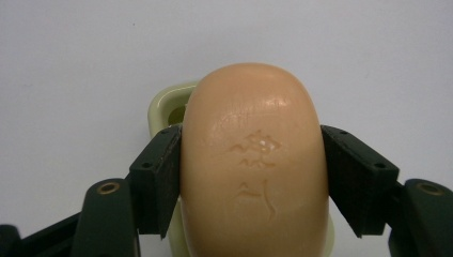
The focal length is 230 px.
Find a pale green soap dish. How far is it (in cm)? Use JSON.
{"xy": [167, 106], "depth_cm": 14.8}
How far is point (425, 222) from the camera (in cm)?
5.2
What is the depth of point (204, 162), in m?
0.076
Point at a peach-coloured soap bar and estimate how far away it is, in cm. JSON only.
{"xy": [255, 194], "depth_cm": 7.3}
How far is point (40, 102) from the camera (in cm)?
17.6
